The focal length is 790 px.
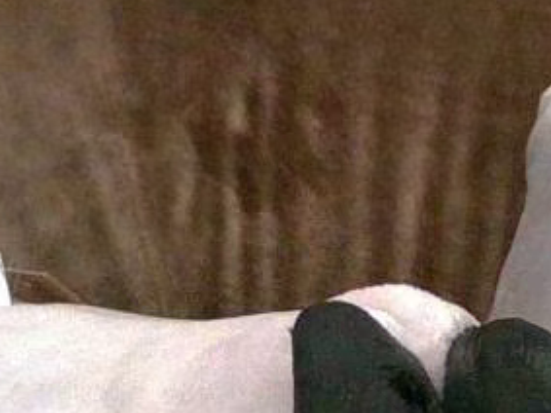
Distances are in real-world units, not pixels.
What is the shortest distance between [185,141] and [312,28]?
0.106m

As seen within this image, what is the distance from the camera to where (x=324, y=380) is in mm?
72

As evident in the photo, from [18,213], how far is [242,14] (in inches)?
7.32

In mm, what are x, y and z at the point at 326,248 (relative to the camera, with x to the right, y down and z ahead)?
(33, 28, 515)

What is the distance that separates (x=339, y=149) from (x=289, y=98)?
44 millimetres

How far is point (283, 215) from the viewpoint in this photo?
0.516m

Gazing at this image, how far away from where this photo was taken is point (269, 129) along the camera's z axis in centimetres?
50.8

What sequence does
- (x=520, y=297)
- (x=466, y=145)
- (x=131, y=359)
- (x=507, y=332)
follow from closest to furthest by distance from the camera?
1. (x=507, y=332)
2. (x=131, y=359)
3. (x=520, y=297)
4. (x=466, y=145)

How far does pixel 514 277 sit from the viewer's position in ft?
1.218

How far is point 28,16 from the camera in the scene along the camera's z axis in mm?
516

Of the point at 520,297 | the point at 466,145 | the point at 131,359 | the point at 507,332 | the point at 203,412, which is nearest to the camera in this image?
the point at 507,332

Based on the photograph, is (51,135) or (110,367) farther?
(51,135)

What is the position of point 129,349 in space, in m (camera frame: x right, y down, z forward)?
(-0.026, 0.026, 0.146)

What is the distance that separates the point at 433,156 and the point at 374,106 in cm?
4.8

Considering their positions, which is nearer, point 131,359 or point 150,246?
point 131,359

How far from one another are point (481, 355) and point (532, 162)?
1.112ft

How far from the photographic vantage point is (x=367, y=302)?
0.106 m

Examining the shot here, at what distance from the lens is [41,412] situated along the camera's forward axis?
13.7 centimetres

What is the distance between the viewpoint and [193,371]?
0.128 meters

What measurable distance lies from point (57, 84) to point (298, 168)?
0.512ft

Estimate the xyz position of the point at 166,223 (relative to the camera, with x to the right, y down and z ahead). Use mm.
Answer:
(-70, 12, 528)

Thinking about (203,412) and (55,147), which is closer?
(203,412)

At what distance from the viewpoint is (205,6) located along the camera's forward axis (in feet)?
1.680
